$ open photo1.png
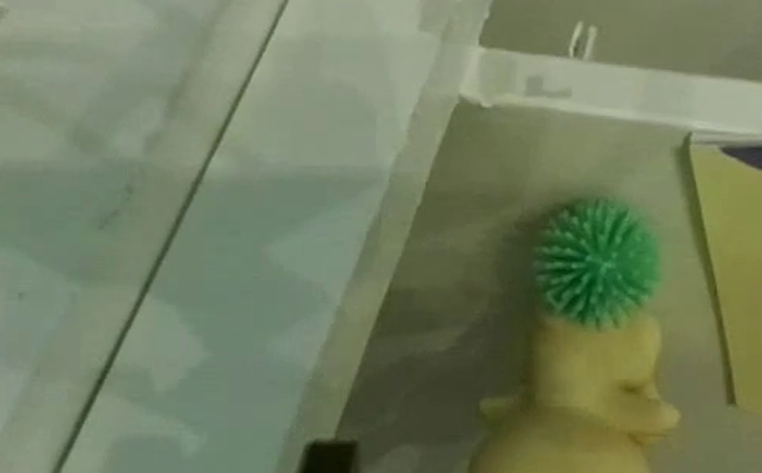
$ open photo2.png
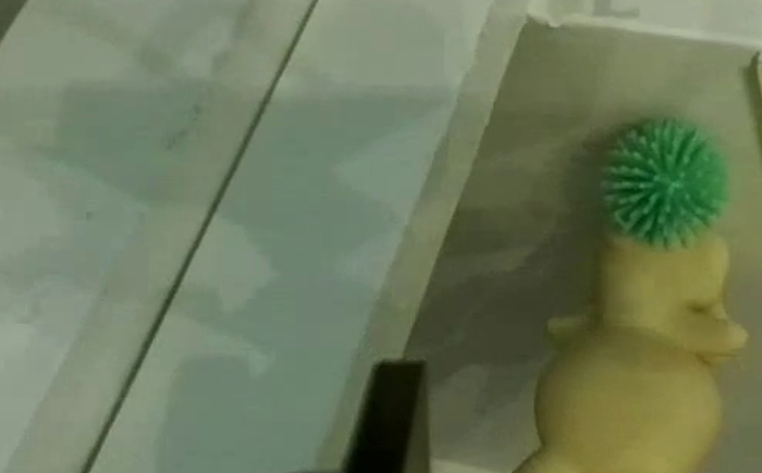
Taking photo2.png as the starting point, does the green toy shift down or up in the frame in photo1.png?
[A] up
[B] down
[B]

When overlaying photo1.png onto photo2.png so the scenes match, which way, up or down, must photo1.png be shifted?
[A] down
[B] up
[B]

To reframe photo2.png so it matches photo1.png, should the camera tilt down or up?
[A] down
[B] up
[B]

